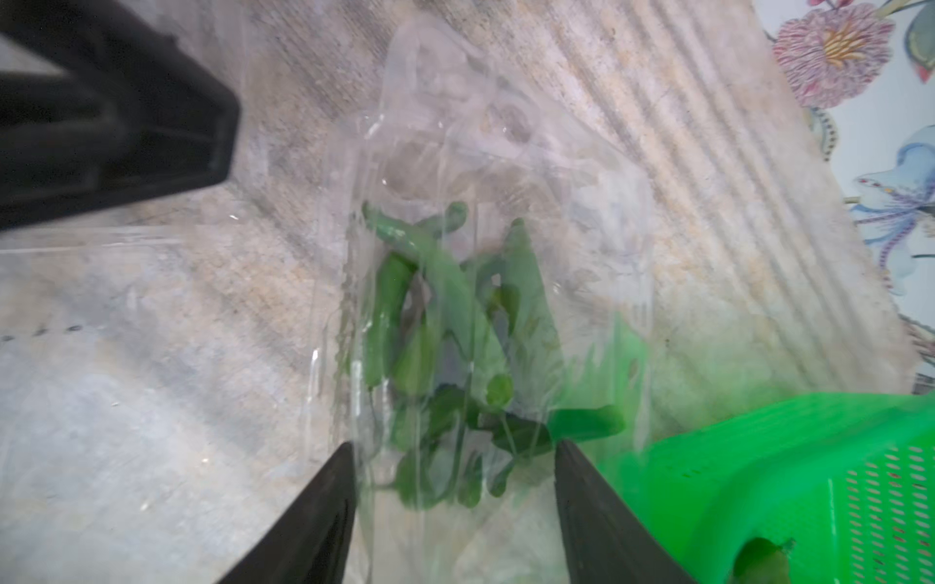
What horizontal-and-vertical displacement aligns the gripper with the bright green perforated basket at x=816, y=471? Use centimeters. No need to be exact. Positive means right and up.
(16, -5)
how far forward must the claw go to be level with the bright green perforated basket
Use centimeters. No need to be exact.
3
